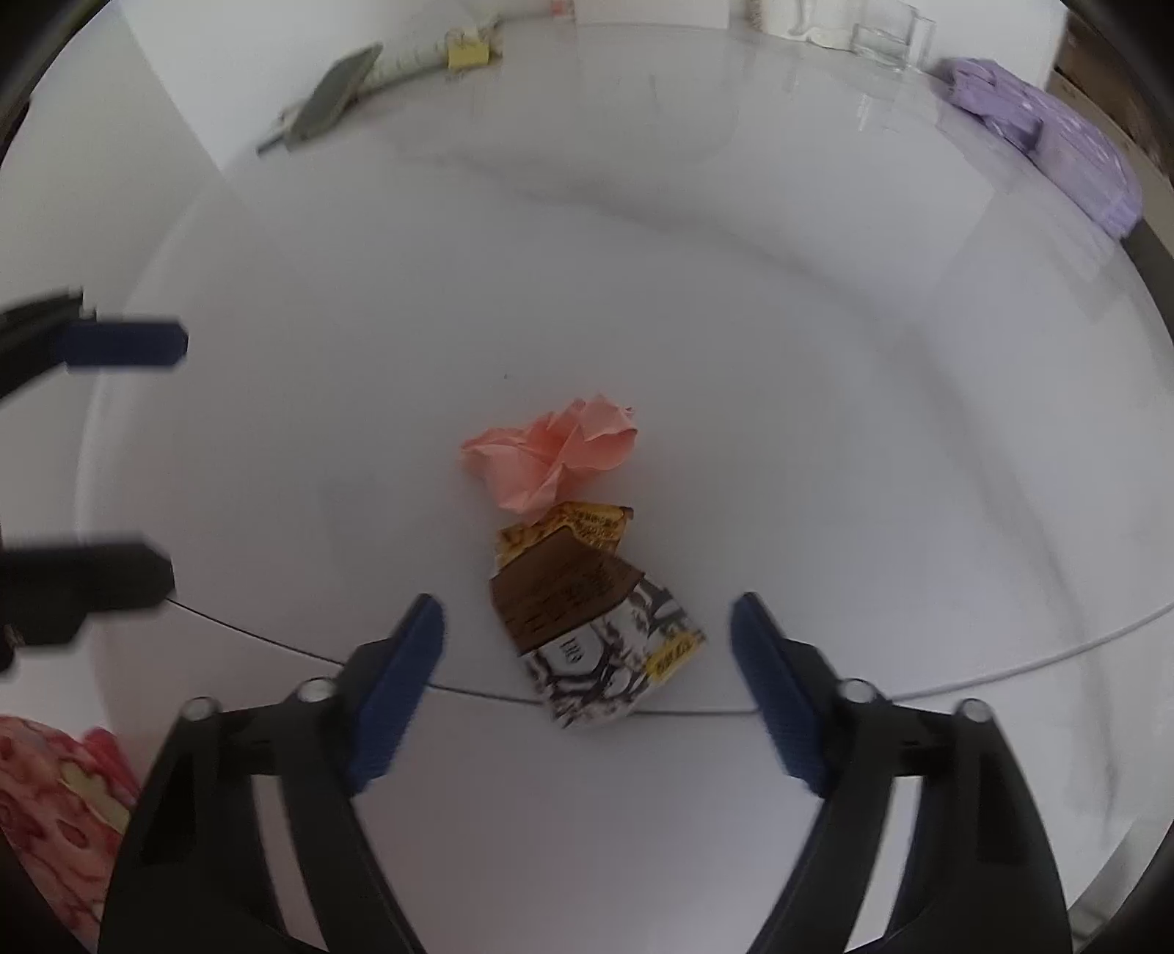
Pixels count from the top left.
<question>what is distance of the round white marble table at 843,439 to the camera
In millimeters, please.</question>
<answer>The round white marble table at 843,439 sits about 147 mm away.</answer>
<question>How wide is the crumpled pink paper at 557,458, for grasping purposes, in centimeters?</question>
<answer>About 3 cm, judging by the image.</answer>
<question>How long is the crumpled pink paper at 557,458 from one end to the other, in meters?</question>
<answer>It measures roughly 0.05 m.</answer>
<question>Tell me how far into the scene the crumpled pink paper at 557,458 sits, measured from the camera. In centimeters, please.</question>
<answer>Estimated at 13 cm.</answer>
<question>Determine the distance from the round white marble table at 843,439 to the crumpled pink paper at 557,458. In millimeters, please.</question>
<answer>They're about 105 mm apart.</answer>
